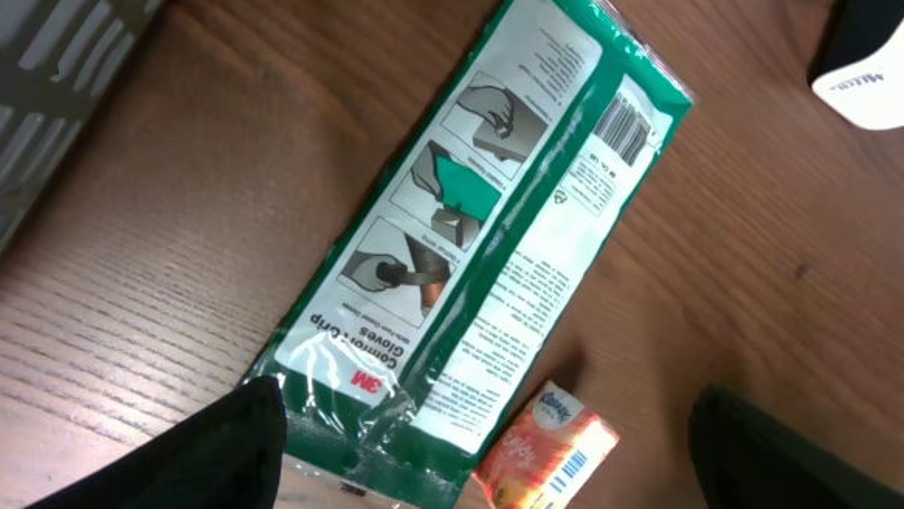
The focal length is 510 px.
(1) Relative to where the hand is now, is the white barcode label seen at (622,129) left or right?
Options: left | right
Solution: right
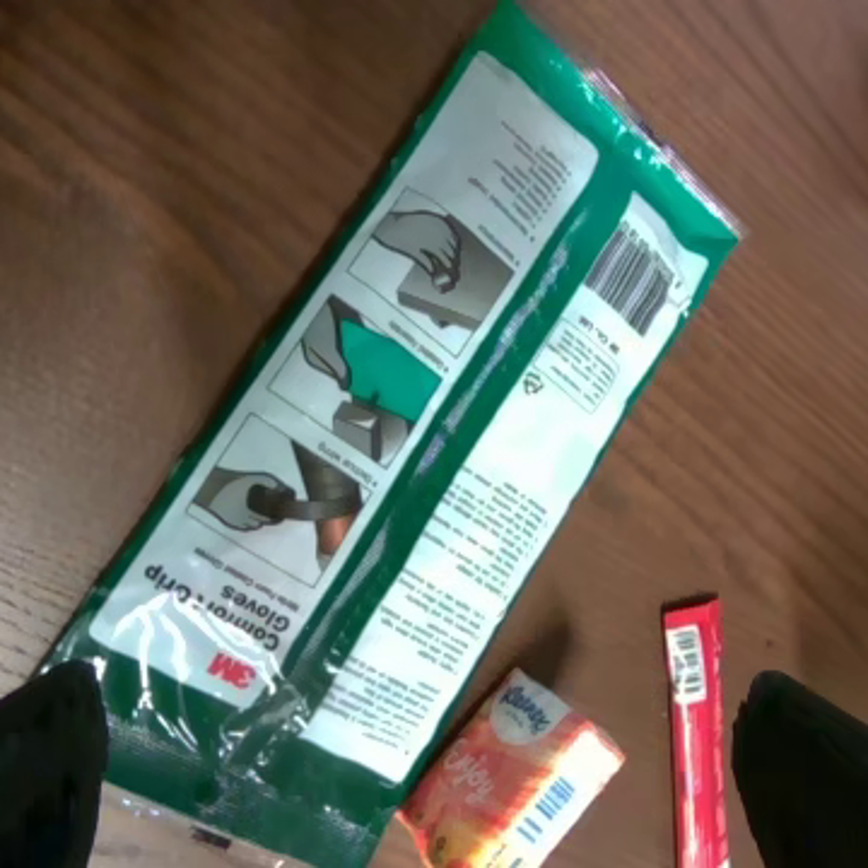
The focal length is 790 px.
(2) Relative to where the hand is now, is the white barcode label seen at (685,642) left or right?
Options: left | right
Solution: right
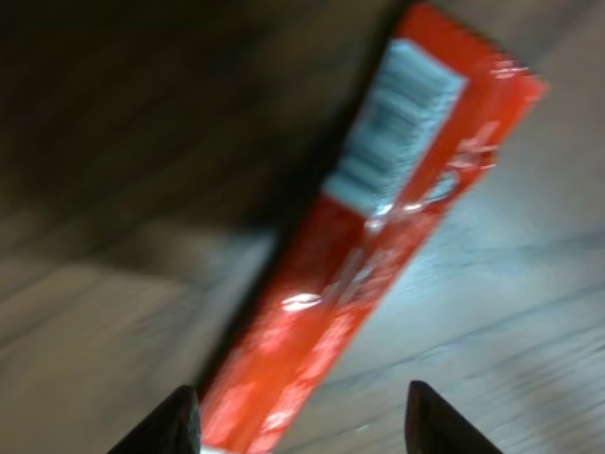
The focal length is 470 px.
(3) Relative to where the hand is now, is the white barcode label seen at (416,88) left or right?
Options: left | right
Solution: right
